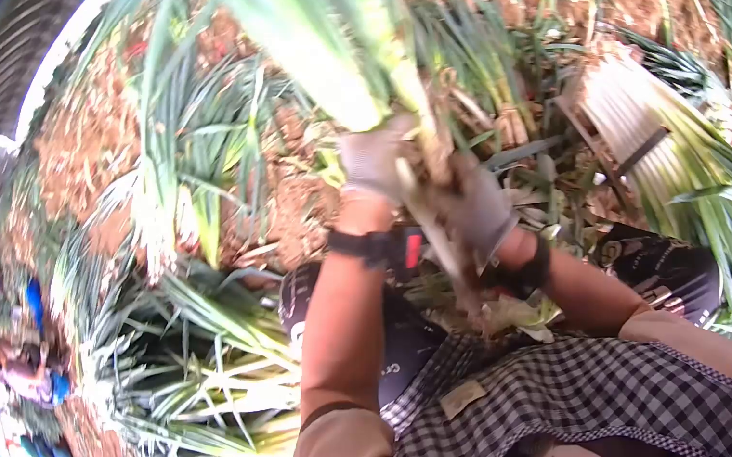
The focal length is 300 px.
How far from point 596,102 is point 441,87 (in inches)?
17.37

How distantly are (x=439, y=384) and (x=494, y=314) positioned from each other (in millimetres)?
147

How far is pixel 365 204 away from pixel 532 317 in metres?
0.33

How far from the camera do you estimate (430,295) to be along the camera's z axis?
0.64m

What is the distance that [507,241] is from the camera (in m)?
0.30

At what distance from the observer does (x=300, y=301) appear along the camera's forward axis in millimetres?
347

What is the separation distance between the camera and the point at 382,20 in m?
0.33

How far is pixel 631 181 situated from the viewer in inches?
19.90

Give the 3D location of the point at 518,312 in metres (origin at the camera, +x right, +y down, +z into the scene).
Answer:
(0.241, 0.134, 0.412)

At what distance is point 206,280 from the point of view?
87.7 centimetres

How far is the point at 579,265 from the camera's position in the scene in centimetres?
27.2

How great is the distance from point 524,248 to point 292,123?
960 mm

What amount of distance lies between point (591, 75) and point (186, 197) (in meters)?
1.30

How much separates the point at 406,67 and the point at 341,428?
0.40m

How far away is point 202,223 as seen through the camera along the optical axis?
0.93m

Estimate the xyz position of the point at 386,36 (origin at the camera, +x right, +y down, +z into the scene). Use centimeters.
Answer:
(2.1, -25.5, 33.0)

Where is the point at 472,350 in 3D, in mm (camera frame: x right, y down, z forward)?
(155, 181, 391)

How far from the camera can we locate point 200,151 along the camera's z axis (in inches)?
37.64
